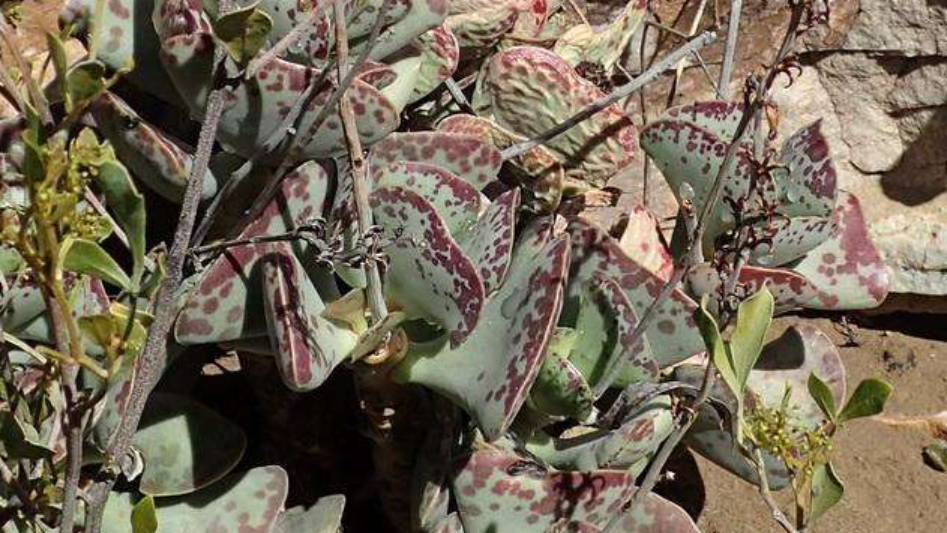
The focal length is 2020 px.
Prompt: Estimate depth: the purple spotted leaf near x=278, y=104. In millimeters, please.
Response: 854mm

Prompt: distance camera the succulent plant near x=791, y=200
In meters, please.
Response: 0.96m

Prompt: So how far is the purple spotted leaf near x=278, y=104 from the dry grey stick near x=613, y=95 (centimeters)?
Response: 15cm

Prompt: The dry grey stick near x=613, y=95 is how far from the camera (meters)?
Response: 0.90m

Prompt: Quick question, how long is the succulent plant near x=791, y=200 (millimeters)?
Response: 134mm

